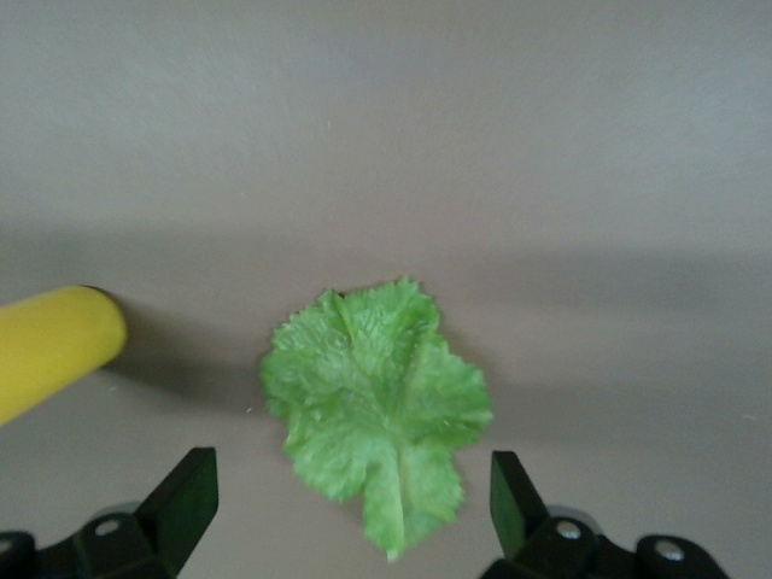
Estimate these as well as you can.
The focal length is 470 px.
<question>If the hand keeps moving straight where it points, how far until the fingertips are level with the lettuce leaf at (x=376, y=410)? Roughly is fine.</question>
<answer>Around 9 centimeters.</answer>
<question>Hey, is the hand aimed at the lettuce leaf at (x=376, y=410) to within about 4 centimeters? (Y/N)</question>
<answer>Y.</answer>
